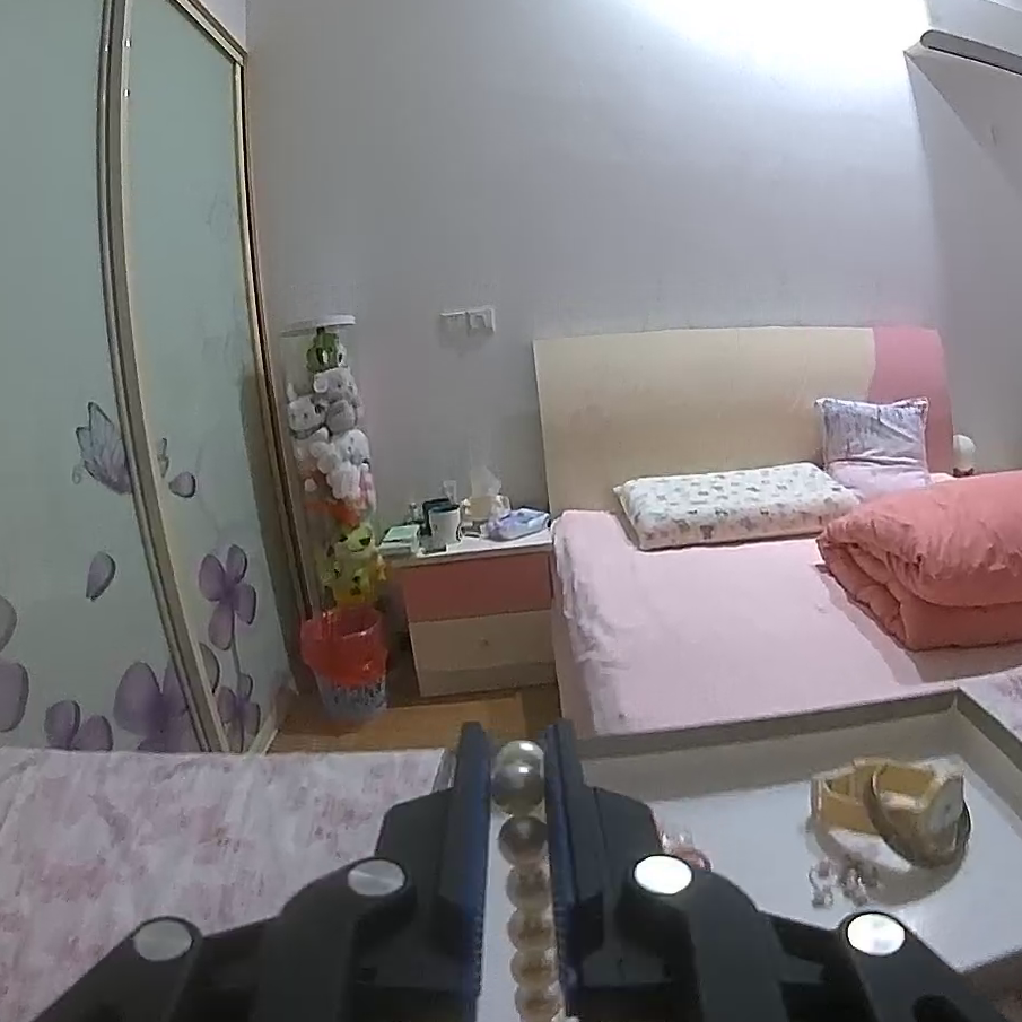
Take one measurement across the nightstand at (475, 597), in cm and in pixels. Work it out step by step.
Actual size ≈ 46.7 cm
Endpoints: (468, 538), (487, 690)
Size in the image = √((487 - 468)² + (690 - 538)²) = 153 px
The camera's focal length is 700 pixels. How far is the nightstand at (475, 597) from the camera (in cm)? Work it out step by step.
Depth = focal length × actual size / size in the image = 700 × 46.7 / 153 = 213.7 cm
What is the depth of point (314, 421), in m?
2.017
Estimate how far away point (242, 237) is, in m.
1.960
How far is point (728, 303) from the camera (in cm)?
211.5
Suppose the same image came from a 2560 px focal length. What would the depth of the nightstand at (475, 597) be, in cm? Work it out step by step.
Depth = focal length × actual size / size in the image = 2560 × 46.7 / 153 = 781.4 cm
